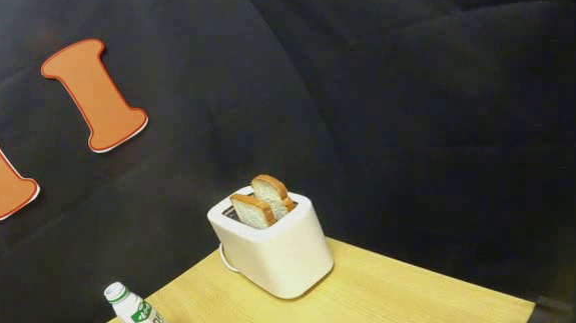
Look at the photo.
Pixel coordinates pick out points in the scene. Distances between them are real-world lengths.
Query: Can you measure the spot at pixel (118, 70) to the spot at pixel (62, 185)? Round it.
Result: 14 inches.
Query: Can you measure the spot at pixel (25, 307) to the spot at pixel (143, 224)? Round it.
Result: 17 inches.
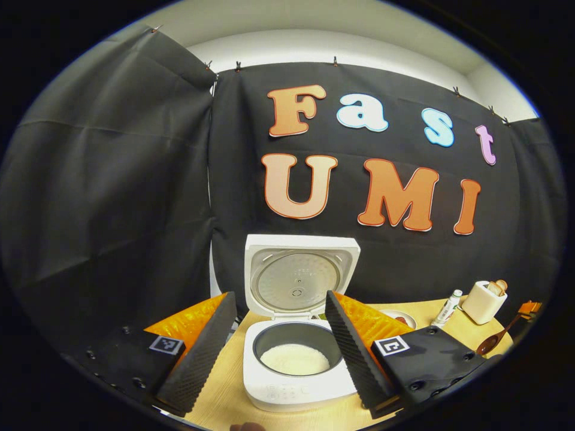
Query: Can you measure the spot at pixel (343, 203) to the spot at pixel (346, 228)? Round it.
Result: 5 inches.
Query: Can you measure the spot at pixel (175, 120) to the spot at pixel (338, 334)? Round it.
Result: 35 inches.
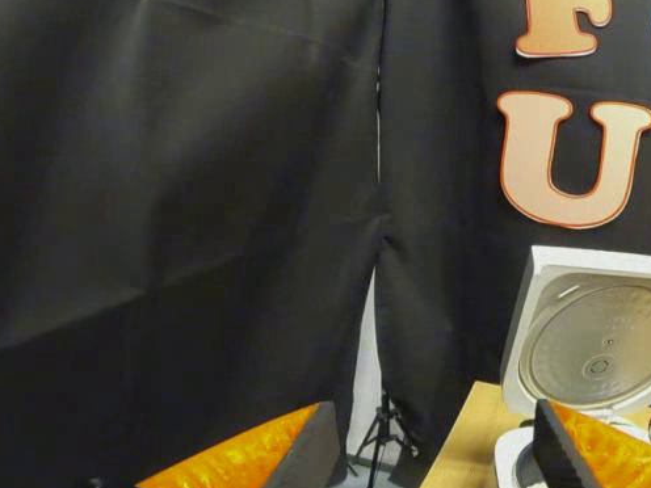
Query: Can you measure the spot at pixel (204, 51) to the spot at pixel (621, 350)? Round it.
Result: 27 inches.
Query: Can you measure the spot at pixel (217, 312) to the spot at pixel (294, 88)? Round it.
Result: 17 inches.
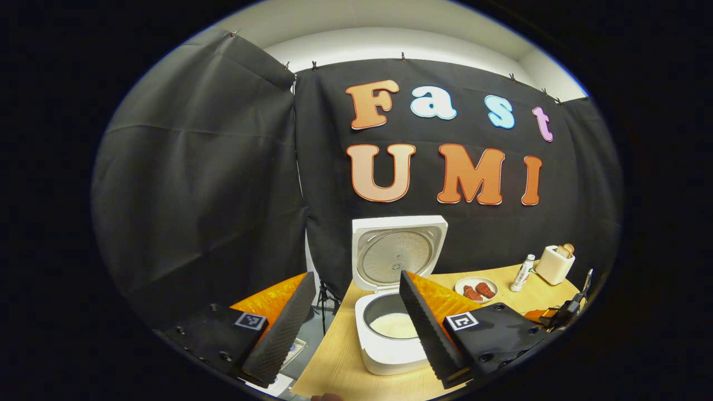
Query: Can you measure the spot at pixel (395, 121) to the spot at pixel (311, 151)? Round it.
Result: 19 inches.
Query: Can you measure the spot at pixel (312, 104) to the spot at pixel (488, 217)? Round it.
Result: 47 inches.
